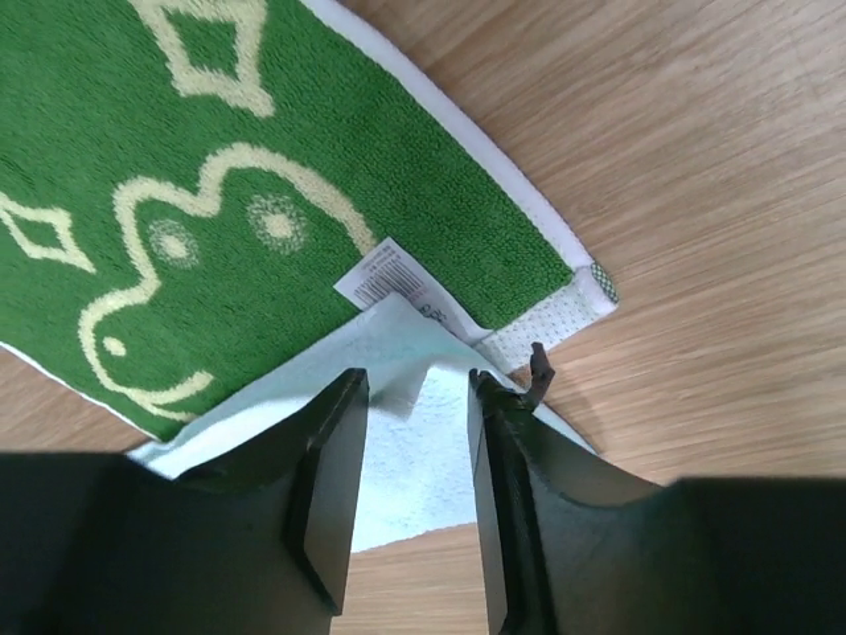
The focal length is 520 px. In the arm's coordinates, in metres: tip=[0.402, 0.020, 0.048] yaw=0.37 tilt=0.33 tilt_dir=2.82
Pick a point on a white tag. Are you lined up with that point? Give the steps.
White tag: pixel (389, 270)
Where the gripper would land: (441, 314)
Offset right in the picture: about -0.017 m
Offset up in the picture: about 0.015 m
Picture right, in the arm's axes = (cos(yaw), sin(yaw)) = (cos(0.37), sin(0.37)) = (0.932, 0.362)
Picture up, in the arm's axes = (-sin(yaw), cos(yaw)) = (-0.362, 0.932)
Move = offset right * picture right + offset up * picture up = -0.017 * (0.932, 0.362) + 0.015 * (-0.362, 0.932) = (-0.021, 0.008) m
Target = tip + move = (0.402, 0.020) + (-0.021, 0.008) = (0.381, 0.028) m
Length of the move = sqrt((-0.021)^2 + 0.008^2) = 0.022 m
Lined up (within 0.02 m)? 0.022 >= 0.02, so no
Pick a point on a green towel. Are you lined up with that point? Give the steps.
Green towel: pixel (209, 155)
Where the gripper would land: (441, 314)
Offset right in the picture: about -0.072 m
Offset up in the picture: about 0.048 m
Picture right, in the arm's axes = (cos(yaw), sin(yaw)) = (cos(0.37), sin(0.37)) = (0.932, 0.362)
Picture up, in the arm's axes = (-sin(yaw), cos(yaw)) = (-0.362, 0.932)
Move = offset right * picture right + offset up * picture up = -0.072 * (0.932, 0.362) + 0.048 * (-0.362, 0.932) = (-0.084, 0.019) m
Target = tip + move = (0.402, 0.020) + (-0.084, 0.019) = (0.318, 0.039) m
Length of the move = sqrt((-0.084)^2 + 0.019^2) = 0.086 m
Lined up (within 0.02 m)? 0.086 >= 0.02, so no
